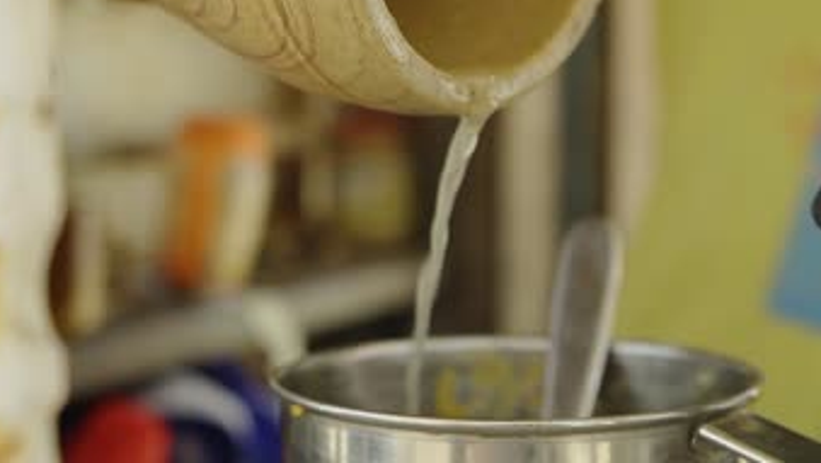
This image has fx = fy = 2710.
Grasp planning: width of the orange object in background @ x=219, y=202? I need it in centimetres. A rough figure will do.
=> 6 centimetres wide.
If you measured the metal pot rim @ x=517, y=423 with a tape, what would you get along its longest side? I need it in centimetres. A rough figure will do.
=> around 16 centimetres
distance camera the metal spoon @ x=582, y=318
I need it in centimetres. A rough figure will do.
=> 102 centimetres.
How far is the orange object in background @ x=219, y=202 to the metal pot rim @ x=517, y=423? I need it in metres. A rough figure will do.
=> Approximately 0.93 metres.
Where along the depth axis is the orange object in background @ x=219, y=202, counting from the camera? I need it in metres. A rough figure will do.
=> I'd estimate 1.80 metres.
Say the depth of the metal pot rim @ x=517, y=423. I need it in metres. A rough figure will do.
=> About 0.89 metres.
